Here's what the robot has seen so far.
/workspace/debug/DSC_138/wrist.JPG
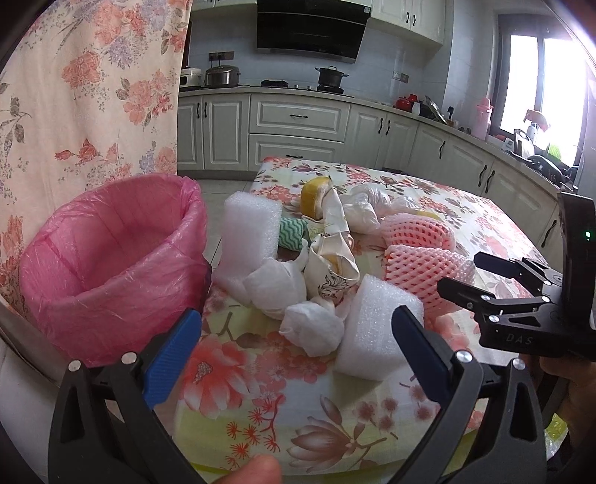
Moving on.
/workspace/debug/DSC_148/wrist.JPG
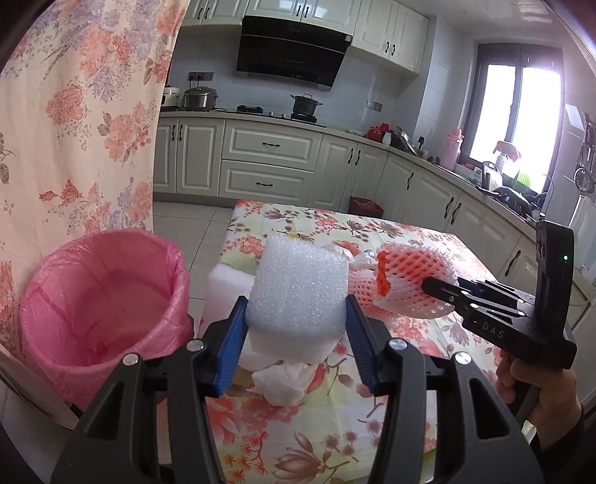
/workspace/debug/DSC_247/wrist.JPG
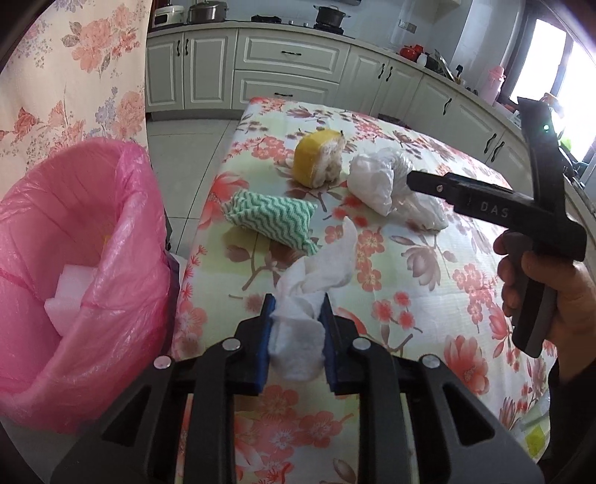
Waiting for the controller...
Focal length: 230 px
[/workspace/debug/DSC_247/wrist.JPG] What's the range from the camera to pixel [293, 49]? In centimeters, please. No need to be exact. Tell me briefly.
Roughly 109 cm.

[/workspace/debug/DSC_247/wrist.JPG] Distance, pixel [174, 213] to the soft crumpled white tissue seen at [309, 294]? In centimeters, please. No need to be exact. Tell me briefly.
101 cm

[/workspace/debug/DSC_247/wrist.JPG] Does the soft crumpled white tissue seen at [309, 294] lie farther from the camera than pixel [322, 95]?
no

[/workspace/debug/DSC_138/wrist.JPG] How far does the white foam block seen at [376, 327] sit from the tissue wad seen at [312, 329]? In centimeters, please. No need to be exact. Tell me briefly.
Straight line: 5 cm.

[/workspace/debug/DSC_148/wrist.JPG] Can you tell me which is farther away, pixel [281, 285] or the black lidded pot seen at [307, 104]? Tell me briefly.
The black lidded pot seen at [307, 104].

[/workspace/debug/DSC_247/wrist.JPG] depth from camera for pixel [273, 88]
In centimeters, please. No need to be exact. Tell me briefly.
The depth is 132 cm.

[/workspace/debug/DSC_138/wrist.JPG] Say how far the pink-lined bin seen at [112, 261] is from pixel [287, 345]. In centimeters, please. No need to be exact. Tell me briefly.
Around 32 cm, point to point.

